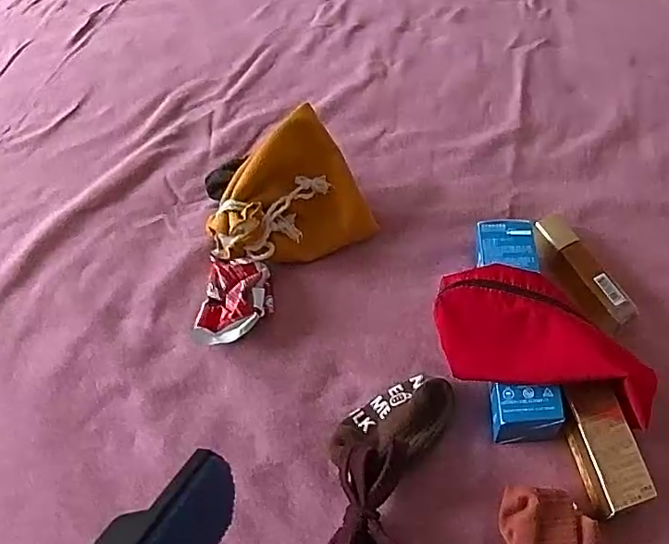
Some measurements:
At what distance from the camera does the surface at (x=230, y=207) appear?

The camera is 0.461 meters from the surface at (x=230, y=207).

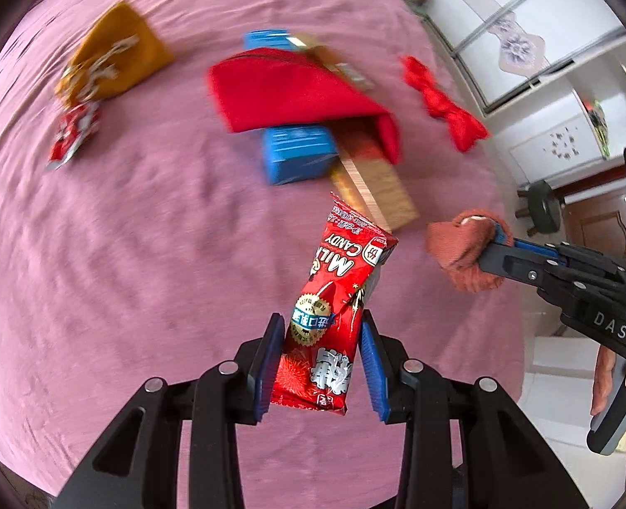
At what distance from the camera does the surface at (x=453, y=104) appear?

The camera is 0.275 meters from the surface at (x=453, y=104).

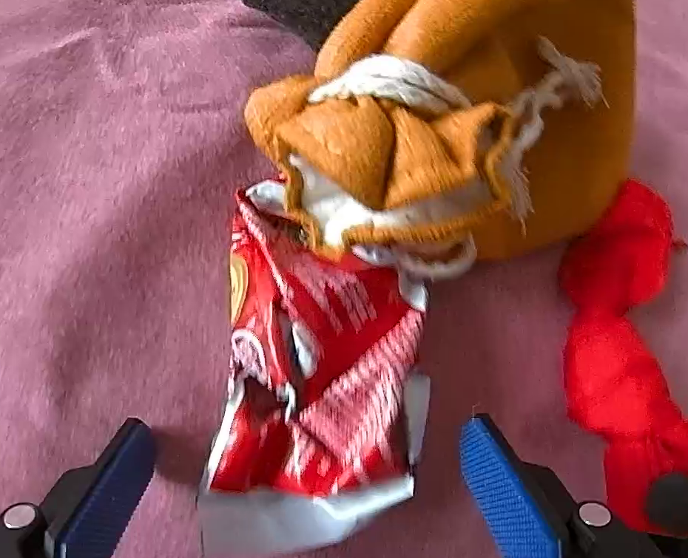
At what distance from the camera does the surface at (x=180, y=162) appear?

The camera is 0.143 meters from the surface at (x=180, y=162).

